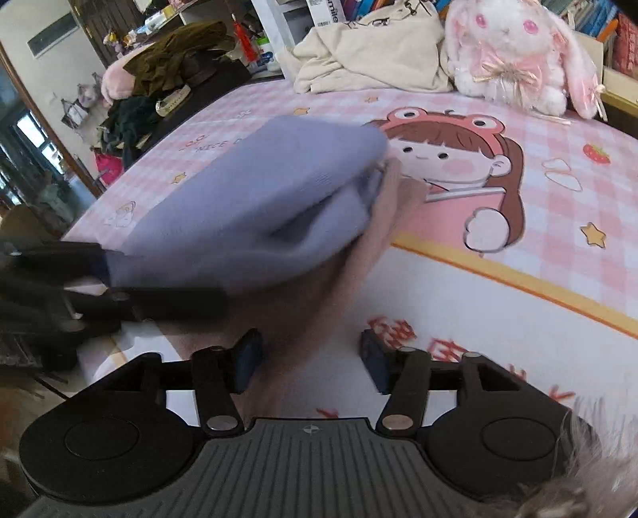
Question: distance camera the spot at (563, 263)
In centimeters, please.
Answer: about 14.7 centimeters

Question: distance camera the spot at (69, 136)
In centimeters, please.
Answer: about 176.0 centimeters

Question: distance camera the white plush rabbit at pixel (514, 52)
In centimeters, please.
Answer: about 20.8 centimeters

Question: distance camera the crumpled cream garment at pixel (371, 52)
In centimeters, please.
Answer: about 37.4 centimeters

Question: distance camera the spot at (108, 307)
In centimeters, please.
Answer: about 7.6 centimeters

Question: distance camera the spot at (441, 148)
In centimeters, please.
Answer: about 25.5 centimeters

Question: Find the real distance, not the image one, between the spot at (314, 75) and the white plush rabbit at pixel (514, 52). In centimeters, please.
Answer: about 33.3 centimeters

